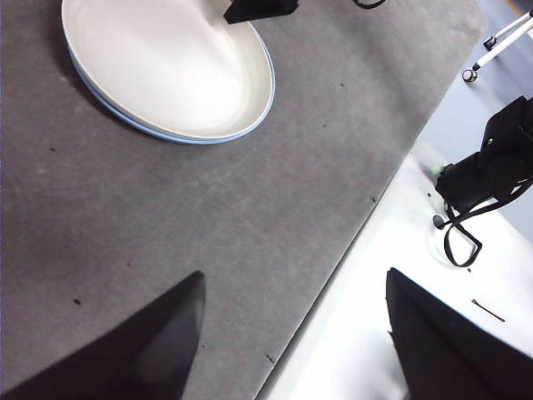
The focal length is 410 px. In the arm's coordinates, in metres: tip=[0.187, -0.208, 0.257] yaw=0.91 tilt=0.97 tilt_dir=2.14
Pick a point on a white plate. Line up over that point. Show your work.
White plate: pixel (186, 75)
Where the gripper would land: (159, 370)
Gap right in the image ≈ -0.022 m (as if seen from straight overhead; perspective puts the point's pixel right of the landing spot)
Gap up in the image ≈ 0.272 m
Image right, in the arm's axes = (cos(yaw), sin(yaw)) = (cos(0.91), sin(0.91)) = (0.614, 0.790)
Image up, in the arm's axes = (-sin(yaw), cos(yaw)) = (-0.790, 0.614)
Move = gap right × image right + gap up × image up = -0.022 × (0.614, 0.790) + 0.272 × (-0.790, 0.614) = (-0.228, 0.150) m
Goal = tip + move = (0.187, -0.208) + (-0.228, 0.150) = (-0.041, -0.058) m
Length of the move = √((-0.228)² + 0.150²) = 0.273 m
Lined up before moving (within 0.02 m)? 0.273 ≥ 0.02, so no
